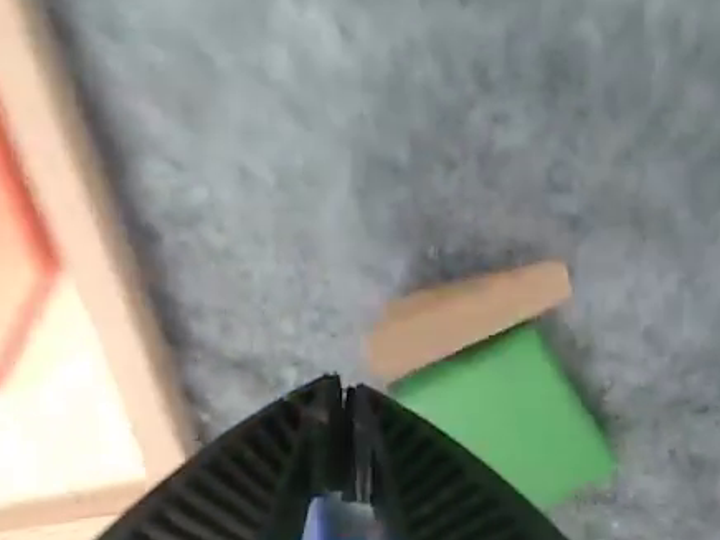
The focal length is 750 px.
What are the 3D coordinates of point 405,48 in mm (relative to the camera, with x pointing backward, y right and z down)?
(-133, 8, -39)

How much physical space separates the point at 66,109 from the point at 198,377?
5.9cm

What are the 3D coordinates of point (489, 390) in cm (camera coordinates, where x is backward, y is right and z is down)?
(-14.4, 2.5, 2.3)

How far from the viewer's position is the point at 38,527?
0.162 metres

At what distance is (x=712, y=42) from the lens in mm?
128

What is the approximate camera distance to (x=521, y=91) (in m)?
0.134

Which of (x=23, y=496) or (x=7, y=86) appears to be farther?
(x=23, y=496)

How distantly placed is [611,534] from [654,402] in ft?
0.110

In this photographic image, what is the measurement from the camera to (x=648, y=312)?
14.6 centimetres

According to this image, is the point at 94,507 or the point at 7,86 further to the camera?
the point at 94,507

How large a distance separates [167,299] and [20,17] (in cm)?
5.8

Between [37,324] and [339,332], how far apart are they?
0.198 ft

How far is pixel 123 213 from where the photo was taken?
0.147 metres

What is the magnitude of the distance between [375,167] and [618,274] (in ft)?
0.168

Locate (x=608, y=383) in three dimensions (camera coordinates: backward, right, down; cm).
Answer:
(-15.2, 5.1, 2.3)

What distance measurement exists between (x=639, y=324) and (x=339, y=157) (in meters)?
0.067

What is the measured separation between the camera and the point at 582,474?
0.484 feet

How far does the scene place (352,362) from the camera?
0.510 feet

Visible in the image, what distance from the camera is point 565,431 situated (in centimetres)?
14.5

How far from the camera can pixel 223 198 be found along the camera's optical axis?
14.5 centimetres
